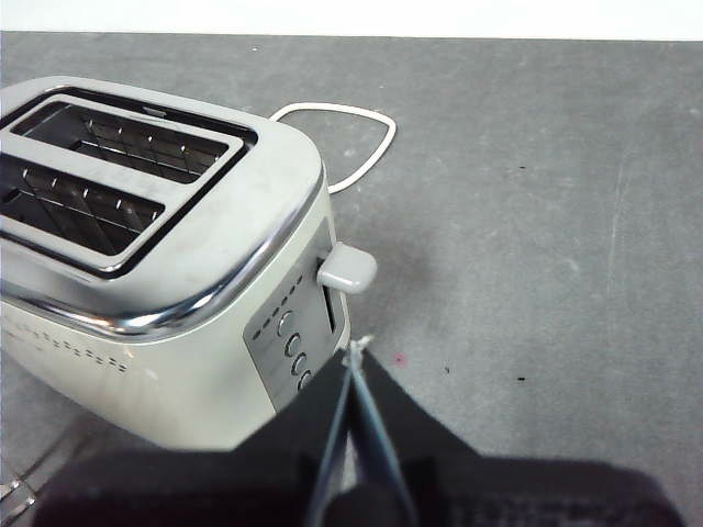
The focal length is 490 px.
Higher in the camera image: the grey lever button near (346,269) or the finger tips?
The grey lever button near (346,269).
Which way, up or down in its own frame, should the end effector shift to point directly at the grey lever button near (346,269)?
Down.
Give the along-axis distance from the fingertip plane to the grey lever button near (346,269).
Approx. 5.5 inches.
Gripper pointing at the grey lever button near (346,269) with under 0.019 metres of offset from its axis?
No.
